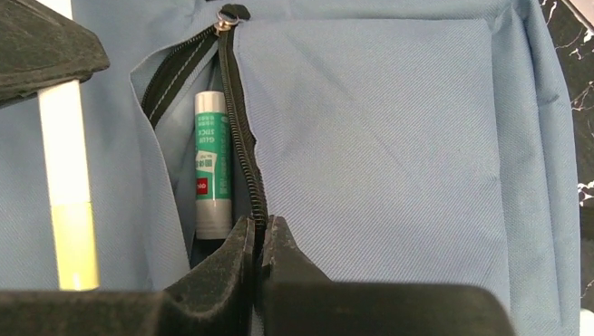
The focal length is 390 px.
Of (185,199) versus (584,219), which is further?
(584,219)

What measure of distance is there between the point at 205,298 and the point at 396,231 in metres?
0.130

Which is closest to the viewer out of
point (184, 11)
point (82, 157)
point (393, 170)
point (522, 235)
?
point (82, 157)

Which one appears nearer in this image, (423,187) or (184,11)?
(423,187)

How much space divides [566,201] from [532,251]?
0.036m

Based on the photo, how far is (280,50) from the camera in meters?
0.207

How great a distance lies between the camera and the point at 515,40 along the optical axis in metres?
0.244

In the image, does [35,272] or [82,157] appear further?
[35,272]

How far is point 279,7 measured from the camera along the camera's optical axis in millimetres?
264

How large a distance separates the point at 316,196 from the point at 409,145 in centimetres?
6.0

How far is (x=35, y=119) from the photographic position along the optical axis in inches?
8.75

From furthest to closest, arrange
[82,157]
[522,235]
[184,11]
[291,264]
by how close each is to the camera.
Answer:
[184,11] → [522,235] → [82,157] → [291,264]

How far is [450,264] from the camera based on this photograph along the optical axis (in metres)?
0.186

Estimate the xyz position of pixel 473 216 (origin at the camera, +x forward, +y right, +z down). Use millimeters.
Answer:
(205, 91, 25)

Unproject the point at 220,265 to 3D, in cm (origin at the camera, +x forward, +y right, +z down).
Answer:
(9.1, -1.8, 2.3)

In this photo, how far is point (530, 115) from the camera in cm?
23.3

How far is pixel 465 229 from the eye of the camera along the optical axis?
0.199m

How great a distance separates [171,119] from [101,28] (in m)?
0.087

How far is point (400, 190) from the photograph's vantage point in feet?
0.639

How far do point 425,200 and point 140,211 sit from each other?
0.521 ft

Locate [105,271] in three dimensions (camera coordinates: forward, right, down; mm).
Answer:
(211, -106, 57)

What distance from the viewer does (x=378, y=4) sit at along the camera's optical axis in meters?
0.258

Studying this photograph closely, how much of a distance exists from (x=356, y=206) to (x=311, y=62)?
0.080m
